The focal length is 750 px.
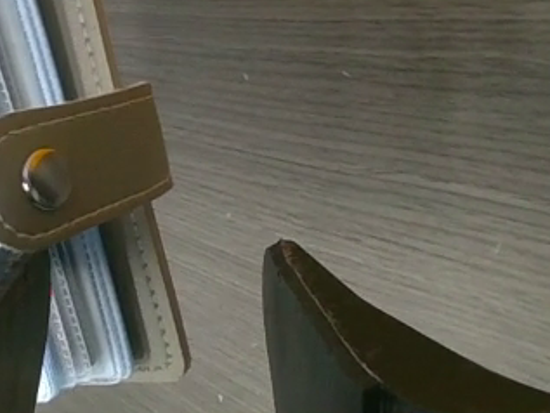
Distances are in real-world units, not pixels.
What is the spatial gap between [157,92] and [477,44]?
14.3 cm

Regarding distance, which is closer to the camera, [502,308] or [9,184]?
[9,184]

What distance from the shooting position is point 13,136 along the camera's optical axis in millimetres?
109

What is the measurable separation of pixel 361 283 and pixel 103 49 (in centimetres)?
13.0

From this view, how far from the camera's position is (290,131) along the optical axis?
0.819 feet

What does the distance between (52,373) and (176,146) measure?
15.9cm

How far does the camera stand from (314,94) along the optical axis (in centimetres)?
23.9

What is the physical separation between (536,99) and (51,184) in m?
0.124

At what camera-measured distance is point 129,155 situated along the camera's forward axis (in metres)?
0.128

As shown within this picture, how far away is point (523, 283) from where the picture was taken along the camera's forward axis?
20.2 centimetres

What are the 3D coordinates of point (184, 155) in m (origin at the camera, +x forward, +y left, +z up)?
(0.293, 0.036, 0.020)

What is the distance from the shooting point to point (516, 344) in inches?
8.14

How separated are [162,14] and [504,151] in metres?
0.148

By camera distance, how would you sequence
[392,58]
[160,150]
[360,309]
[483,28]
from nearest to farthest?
1. [360,309]
2. [160,150]
3. [483,28]
4. [392,58]

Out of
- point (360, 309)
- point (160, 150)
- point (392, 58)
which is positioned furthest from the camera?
point (392, 58)

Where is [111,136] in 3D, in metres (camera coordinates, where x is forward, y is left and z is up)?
(0.125, 0.028, 0.012)

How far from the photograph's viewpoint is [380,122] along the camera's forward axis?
223 millimetres

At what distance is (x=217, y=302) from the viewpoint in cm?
29.6

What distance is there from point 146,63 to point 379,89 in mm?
117

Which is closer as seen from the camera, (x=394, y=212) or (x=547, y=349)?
(x=547, y=349)

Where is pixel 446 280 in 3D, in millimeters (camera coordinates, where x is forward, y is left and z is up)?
(218, -46, -20)

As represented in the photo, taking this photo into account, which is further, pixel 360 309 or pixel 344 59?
pixel 344 59

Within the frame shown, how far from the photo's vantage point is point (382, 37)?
21.6 centimetres
